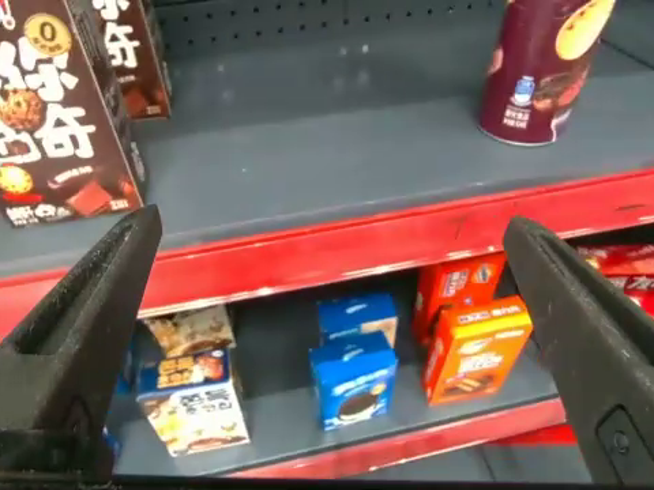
**How far should the jaws open to grab the dark blue box at x=353, y=362?**
9.8 cm.

